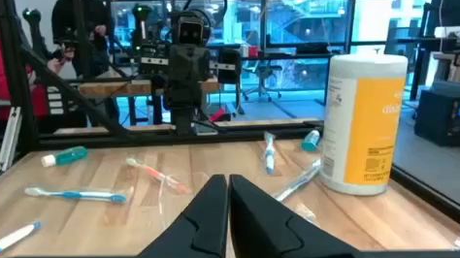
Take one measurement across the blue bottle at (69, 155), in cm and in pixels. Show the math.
Physical size ≈ 9.2 cm
Endpoints: (42, 164), (86, 150)
Size in the image = √((86 - 42)² + (164 - 150)²) = 46 px
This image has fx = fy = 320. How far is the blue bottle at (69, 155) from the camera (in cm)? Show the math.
Distance from the camera = focal length · physical size / size in the image = 320 · 9.2 / 46 = 64.0 cm
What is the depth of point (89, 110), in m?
0.718
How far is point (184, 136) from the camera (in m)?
0.760
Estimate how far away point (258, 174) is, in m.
0.587
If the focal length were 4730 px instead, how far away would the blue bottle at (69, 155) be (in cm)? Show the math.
Distance from the camera = focal length · physical size / size in the image = 4730 · 9.2 / 46 = 946.0 cm
